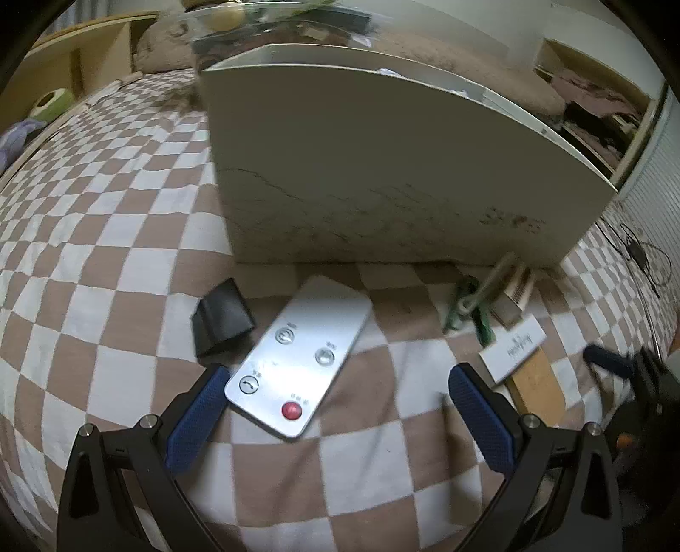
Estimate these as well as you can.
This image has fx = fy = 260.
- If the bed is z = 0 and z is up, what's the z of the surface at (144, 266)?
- 0.0 cm.
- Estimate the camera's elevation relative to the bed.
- 11.6 cm.
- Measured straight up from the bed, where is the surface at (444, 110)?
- 10.2 cm.
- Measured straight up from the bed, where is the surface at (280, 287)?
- 0.0 cm.
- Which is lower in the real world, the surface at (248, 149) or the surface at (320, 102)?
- The surface at (248, 149).
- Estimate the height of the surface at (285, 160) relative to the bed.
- 6.5 cm.
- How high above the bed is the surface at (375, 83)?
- 10.5 cm.
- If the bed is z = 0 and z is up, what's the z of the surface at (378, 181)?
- 5.8 cm.
